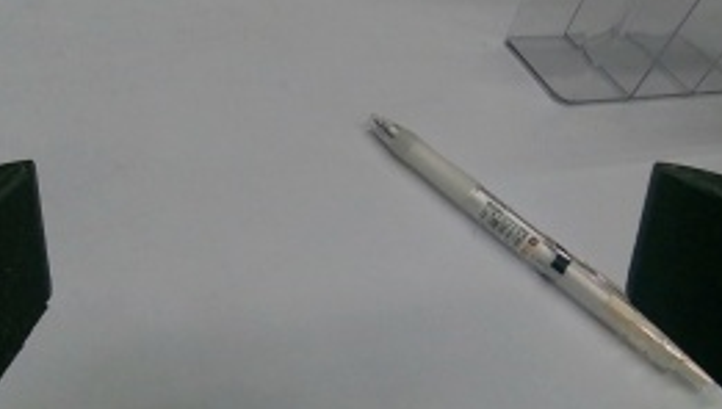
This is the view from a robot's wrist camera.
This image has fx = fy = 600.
At what distance from the camera does the spot at column 399, row 385 appear? (Unit: mm) Answer in JSON. -> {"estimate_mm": 183}
Where in the image can you see a pen? Answer in JSON. -> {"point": [526, 247]}
What distance separates the spot at column 562, row 100 from the camera? (Unit: mm) Answer in JSON. -> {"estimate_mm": 308}
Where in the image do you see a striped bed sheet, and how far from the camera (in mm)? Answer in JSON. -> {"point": null, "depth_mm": null}
